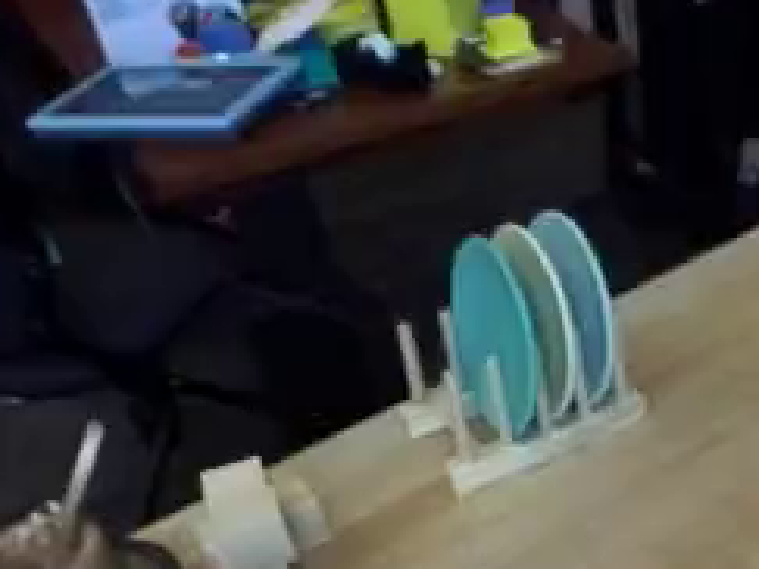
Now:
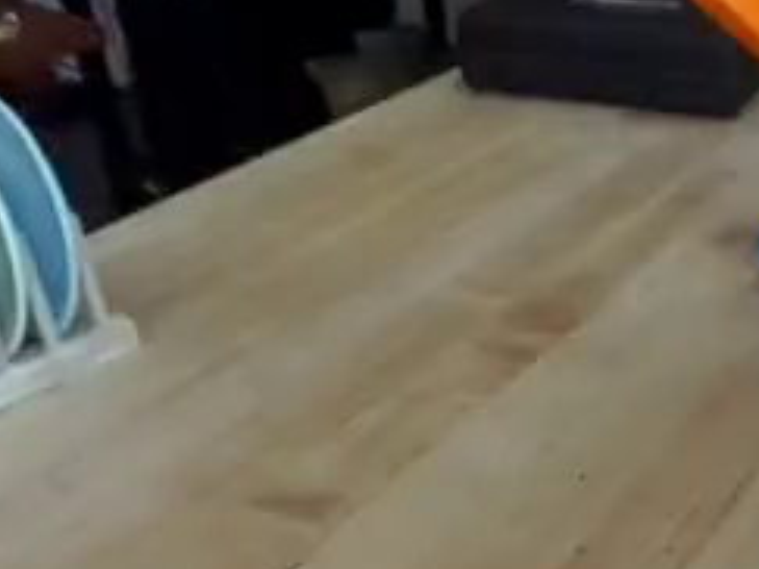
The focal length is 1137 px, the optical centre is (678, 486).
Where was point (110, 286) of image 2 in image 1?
[629, 364]
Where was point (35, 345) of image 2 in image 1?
[573, 414]
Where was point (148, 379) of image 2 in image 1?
[649, 451]
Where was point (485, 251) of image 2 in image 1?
out of view
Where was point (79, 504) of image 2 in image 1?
[592, 562]
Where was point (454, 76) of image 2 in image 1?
out of view
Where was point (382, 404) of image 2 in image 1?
out of view
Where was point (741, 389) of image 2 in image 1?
out of view
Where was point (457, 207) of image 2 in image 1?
out of view
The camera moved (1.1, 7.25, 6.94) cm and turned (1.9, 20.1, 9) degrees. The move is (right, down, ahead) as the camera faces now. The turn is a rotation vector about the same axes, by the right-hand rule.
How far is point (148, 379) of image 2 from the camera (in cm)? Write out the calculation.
In image 1: (649, 451)
Lens distortion: small
Without the rotation = (649, 451) rotated by (-1.9, -20.1, -9) degrees = (228, 526)
Disparity in y = 526 - 379 = 147 px
Pixels from centre = 526 - 486 = 40 px
Depth = (focal length * move down - pixels from centre * move ahead) / disparity = (1137 * 7.25 - 40 * 6.94) / 147 = (8243.25 - 277.6) / 147 = 7965.65 / 147 = 54.2 cm
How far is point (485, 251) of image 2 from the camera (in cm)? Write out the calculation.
In image 1: out of view, so can't triangulate
Depth by eye ~ 66.8 cm
